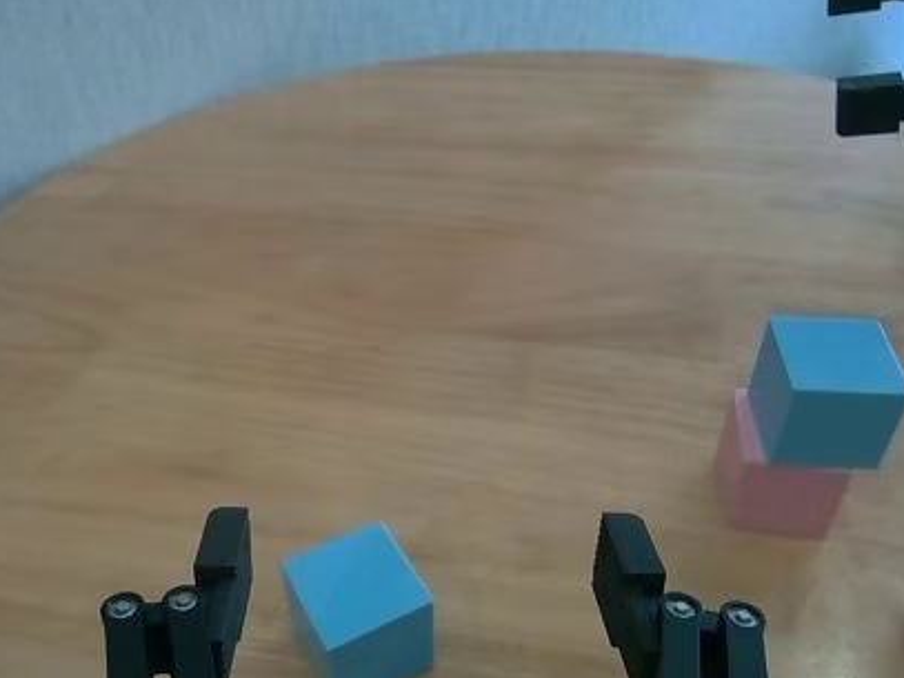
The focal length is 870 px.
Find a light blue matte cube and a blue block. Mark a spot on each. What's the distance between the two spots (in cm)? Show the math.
Light blue matte cube: at (363, 605), depth ≈ 21.5 cm
Blue block: at (831, 390), depth ≈ 22.5 cm
Gap across the image ≈ 13.3 cm
Depth gap = 22.5 - 21.5 = 1.0 cm
Distance = √(gap across the image² + depth gap²) = √(13.3² + 1.0²) = 13.3 cm
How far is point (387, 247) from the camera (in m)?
0.401
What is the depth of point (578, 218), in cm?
41.0
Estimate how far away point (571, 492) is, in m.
0.280
